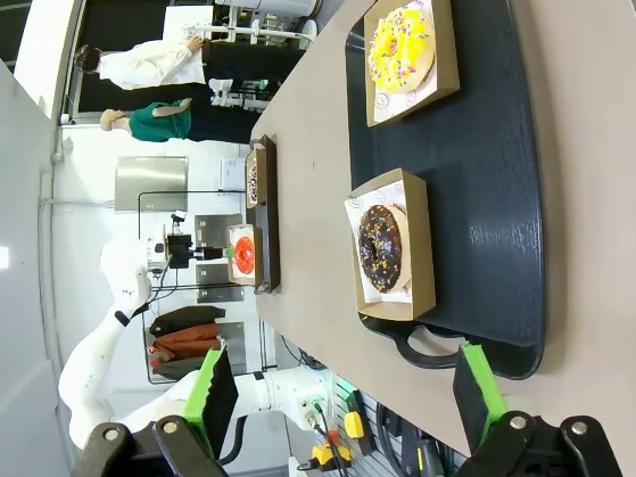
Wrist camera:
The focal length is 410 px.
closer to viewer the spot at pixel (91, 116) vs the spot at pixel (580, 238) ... the spot at pixel (580, 238)
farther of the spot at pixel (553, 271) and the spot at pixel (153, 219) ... the spot at pixel (153, 219)
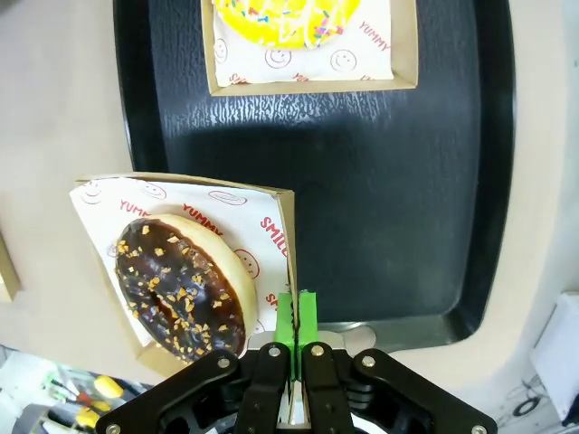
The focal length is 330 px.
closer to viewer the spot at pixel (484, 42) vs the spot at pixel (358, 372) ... the spot at pixel (358, 372)
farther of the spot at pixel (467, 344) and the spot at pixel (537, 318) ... the spot at pixel (537, 318)
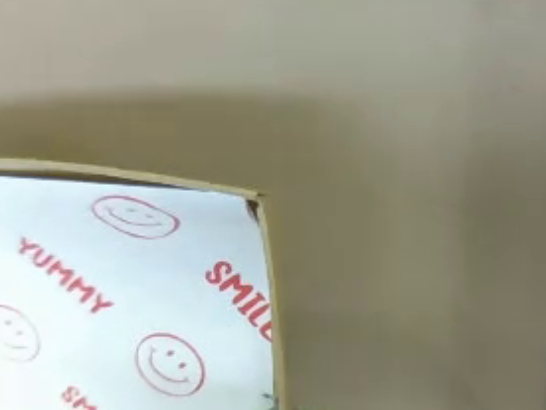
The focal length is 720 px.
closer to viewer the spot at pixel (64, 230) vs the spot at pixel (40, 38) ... the spot at pixel (64, 230)
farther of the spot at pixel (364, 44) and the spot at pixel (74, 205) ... the spot at pixel (364, 44)
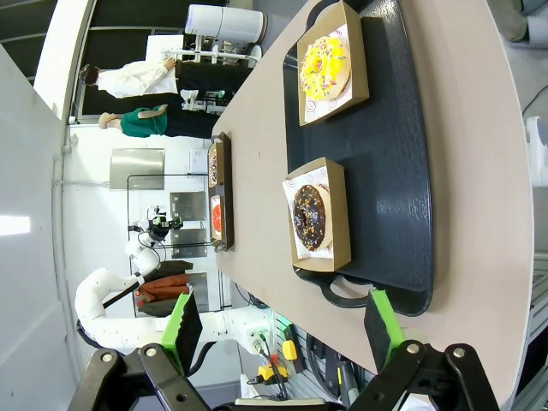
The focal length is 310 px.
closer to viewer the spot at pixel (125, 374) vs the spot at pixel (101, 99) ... the spot at pixel (125, 374)
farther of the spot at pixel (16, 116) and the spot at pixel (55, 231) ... the spot at pixel (55, 231)
